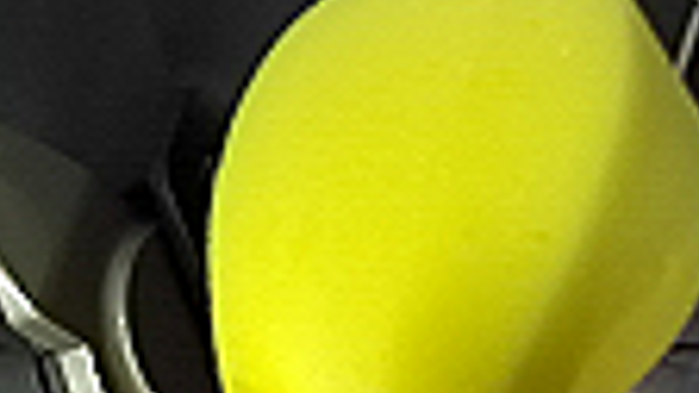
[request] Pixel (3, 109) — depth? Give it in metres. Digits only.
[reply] 0.374
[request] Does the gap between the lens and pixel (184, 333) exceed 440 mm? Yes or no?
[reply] No
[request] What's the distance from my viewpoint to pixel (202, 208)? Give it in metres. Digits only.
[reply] 0.261
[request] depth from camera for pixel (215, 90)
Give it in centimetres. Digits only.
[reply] 27.9
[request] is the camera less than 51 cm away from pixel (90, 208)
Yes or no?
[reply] Yes
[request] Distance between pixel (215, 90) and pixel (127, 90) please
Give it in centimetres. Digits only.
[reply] 9.8
